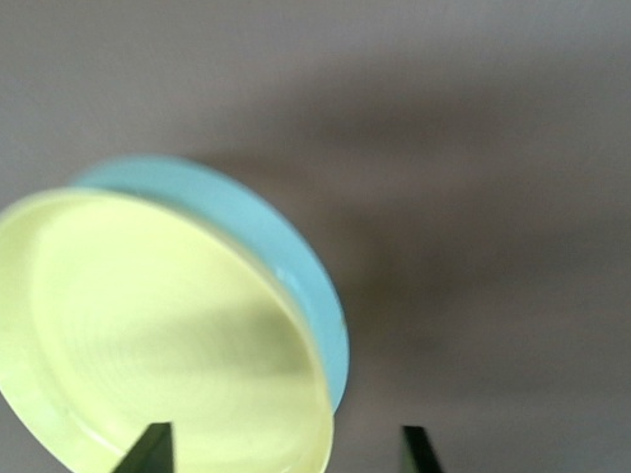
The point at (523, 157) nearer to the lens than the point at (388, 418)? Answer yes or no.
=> Yes
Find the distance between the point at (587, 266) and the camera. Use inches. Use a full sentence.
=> The depth at the point at (587, 266) is 7.5 inches.
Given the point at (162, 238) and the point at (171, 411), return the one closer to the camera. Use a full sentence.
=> Between the point at (162, 238) and the point at (171, 411), the one closer to the camera is the point at (162, 238).
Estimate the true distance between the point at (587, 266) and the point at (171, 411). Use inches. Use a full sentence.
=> The estimated distance from the point at (171, 411) to the point at (587, 266) is 8.2 inches.
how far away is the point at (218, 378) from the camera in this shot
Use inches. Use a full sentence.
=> The depth at the point at (218, 378) is 9.3 inches.
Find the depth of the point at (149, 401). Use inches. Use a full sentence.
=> The estimated depth of the point at (149, 401) from the camera is 10.0 inches.
